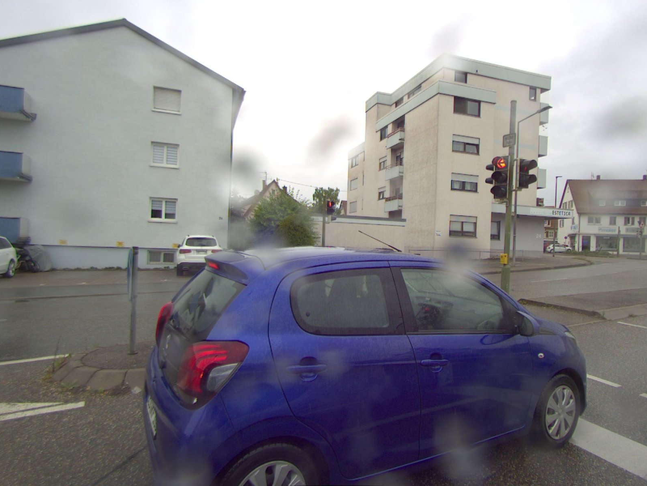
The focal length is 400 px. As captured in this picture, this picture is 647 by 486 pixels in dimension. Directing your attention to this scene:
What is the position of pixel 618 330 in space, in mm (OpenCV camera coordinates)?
(5131, 1454, 6752)

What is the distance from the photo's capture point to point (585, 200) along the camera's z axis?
220ft

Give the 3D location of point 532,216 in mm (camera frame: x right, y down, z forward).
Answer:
(18212, -2201, 34012)

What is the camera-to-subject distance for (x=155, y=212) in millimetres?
22862

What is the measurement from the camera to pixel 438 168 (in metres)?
29.1

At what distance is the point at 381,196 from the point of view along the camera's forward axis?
122 feet

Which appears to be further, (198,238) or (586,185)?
(586,185)

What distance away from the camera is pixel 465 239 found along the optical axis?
2985 centimetres

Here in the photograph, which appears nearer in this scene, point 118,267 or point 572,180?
point 118,267

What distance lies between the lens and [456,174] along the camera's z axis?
1169 inches

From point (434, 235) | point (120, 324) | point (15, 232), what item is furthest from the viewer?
point (434, 235)

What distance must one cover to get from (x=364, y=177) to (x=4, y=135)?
29.8m

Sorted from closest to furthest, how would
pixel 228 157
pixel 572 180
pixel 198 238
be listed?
pixel 198 238 → pixel 228 157 → pixel 572 180

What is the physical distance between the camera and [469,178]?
1182 inches

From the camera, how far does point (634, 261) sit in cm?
1302

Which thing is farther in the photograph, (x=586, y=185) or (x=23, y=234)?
(x=586, y=185)

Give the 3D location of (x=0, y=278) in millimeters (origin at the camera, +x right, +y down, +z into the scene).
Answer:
(-10199, 1071, 12955)

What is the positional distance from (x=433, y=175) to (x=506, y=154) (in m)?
22.0

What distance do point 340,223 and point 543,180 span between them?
78.5ft

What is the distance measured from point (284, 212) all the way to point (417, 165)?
16802 mm

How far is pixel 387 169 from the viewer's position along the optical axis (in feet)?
116

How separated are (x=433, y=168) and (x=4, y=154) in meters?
24.6

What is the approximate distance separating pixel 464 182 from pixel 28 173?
26.9m
